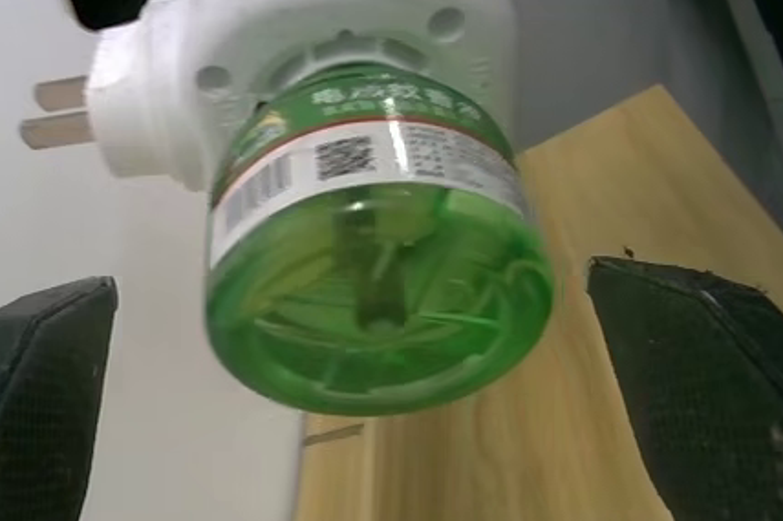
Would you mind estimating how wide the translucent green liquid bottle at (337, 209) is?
4.4 cm

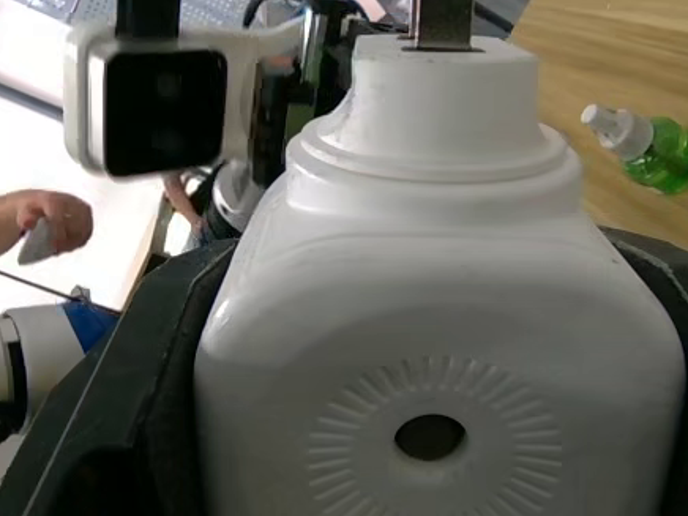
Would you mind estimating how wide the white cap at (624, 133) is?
2.7 cm

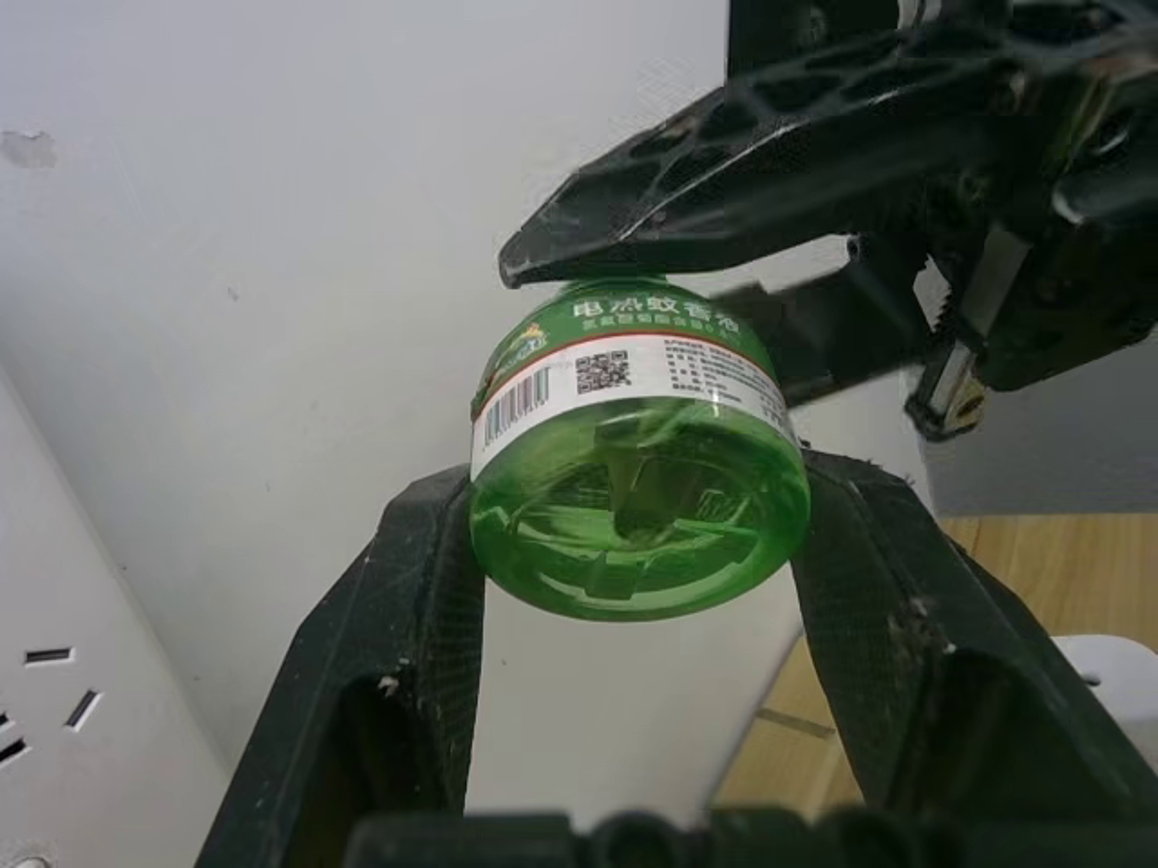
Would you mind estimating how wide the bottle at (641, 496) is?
3.7 cm

